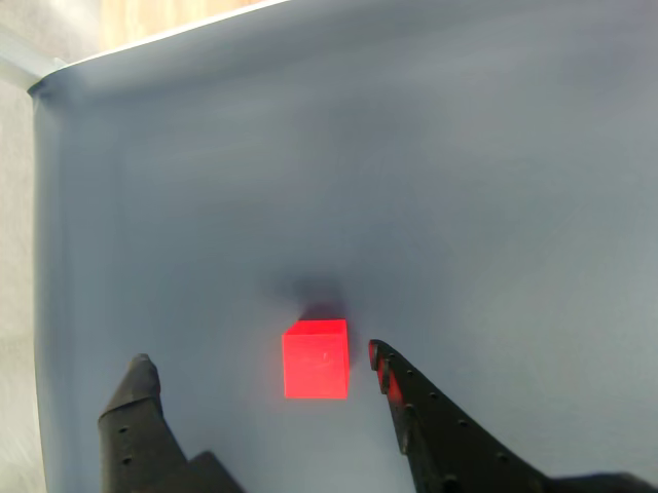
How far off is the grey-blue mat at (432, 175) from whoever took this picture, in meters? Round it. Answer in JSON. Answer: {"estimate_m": 0.15}
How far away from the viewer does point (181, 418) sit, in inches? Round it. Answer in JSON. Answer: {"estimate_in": 7}
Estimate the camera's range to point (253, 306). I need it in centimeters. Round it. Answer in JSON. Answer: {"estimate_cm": 17}
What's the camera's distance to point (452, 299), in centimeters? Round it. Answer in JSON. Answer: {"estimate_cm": 15}
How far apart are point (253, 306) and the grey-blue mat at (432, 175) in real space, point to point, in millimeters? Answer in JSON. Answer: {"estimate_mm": 140}
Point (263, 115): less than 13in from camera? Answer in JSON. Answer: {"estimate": true}
